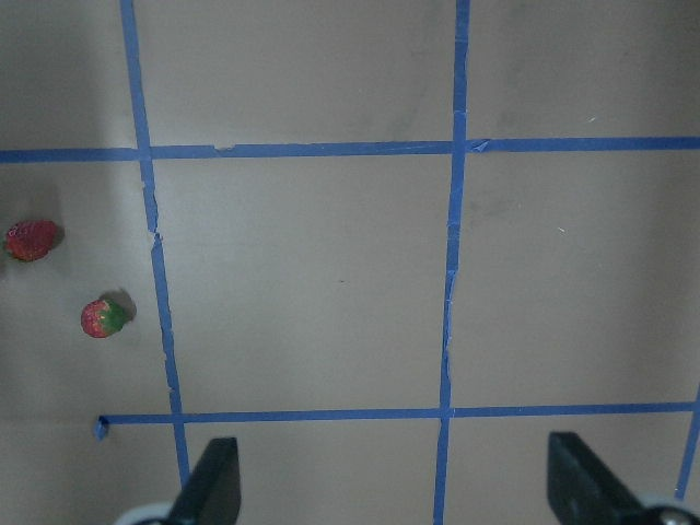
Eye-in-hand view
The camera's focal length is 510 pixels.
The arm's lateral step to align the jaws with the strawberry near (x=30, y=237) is 25.9 centimeters left.
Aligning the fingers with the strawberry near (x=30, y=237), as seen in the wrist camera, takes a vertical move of 5.4 centimeters up.
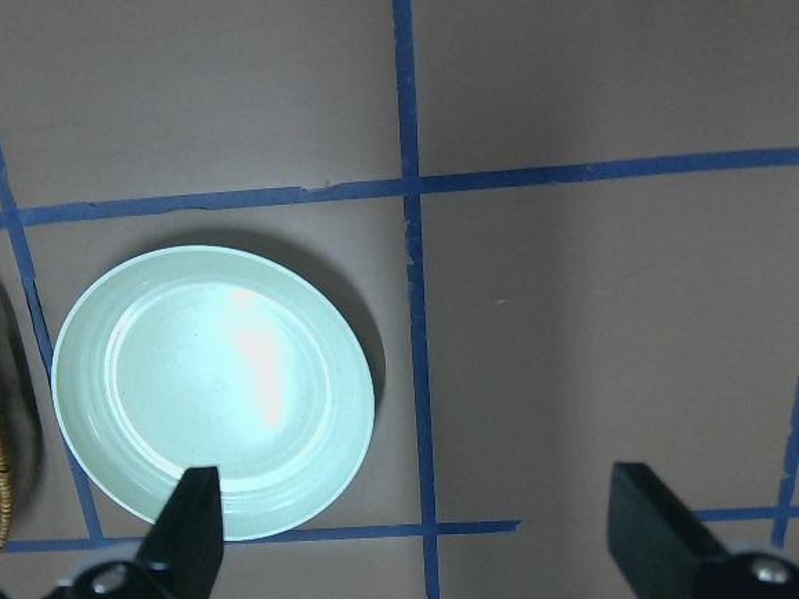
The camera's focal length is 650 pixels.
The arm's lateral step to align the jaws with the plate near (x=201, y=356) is 12.0 centimeters left.
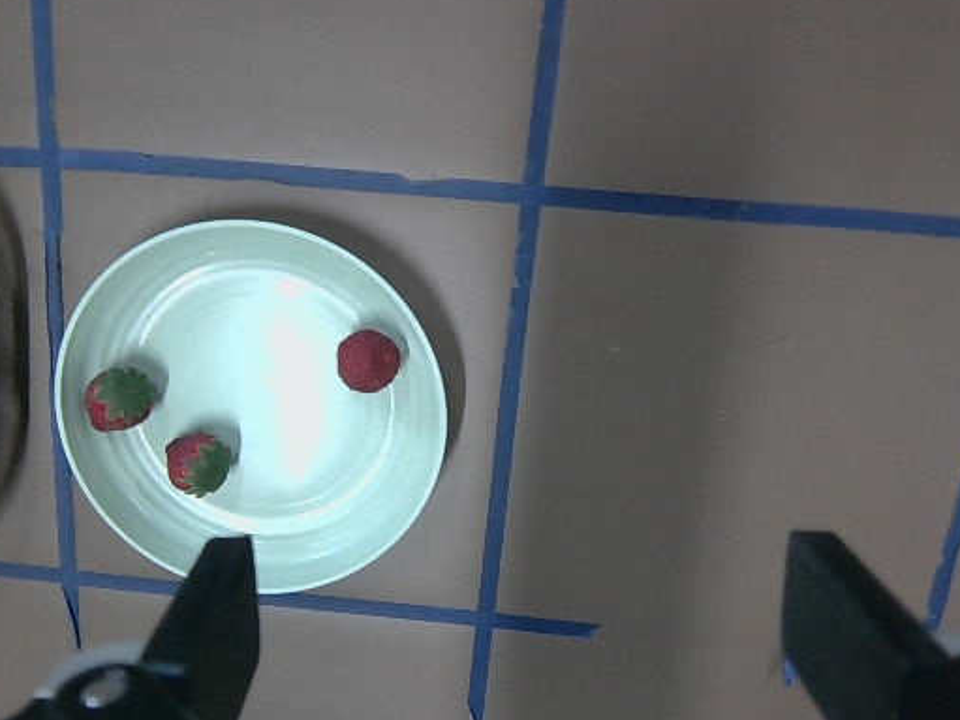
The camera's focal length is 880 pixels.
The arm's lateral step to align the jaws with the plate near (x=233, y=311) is 12.8 centimeters left.
